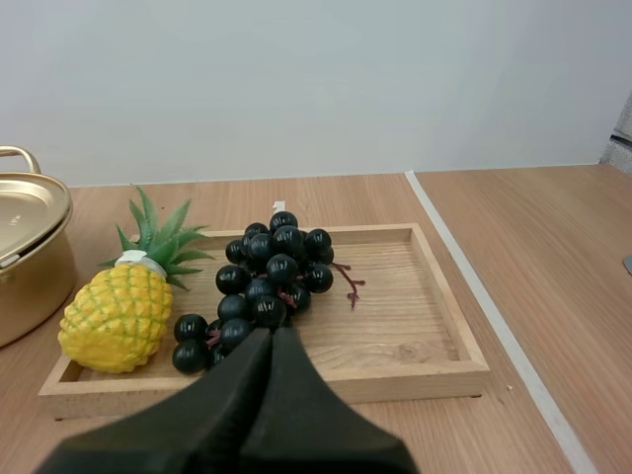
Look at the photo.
Could you work out the distance between the wooden tray seen at (414, 321) and the spot at (182, 341)? In centimetres, please. Number only.

15.8

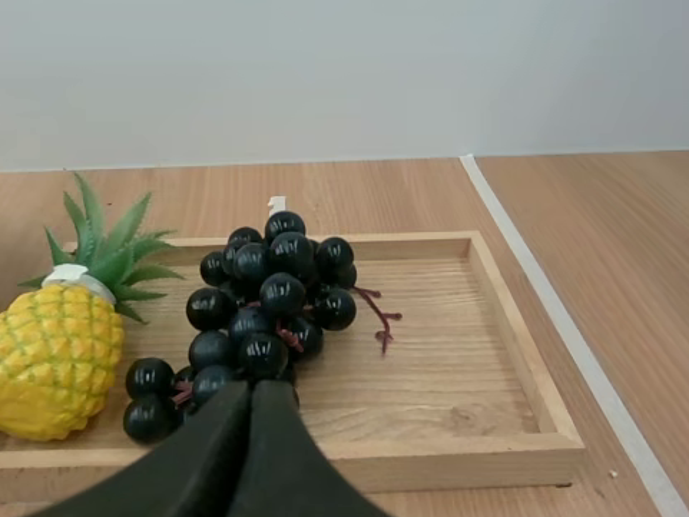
Could you work out the distance between the spot at (504, 80) and the grapes seen at (259, 311)? In centimetres, please. Number only.

31.2

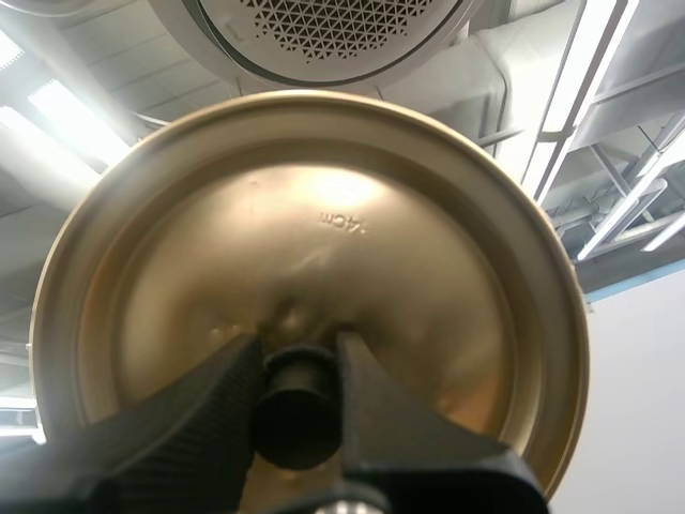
Could you work out the distance between the spot at (394, 201) and the spot at (467, 258)? In centimetres, please. Number only.

3.0

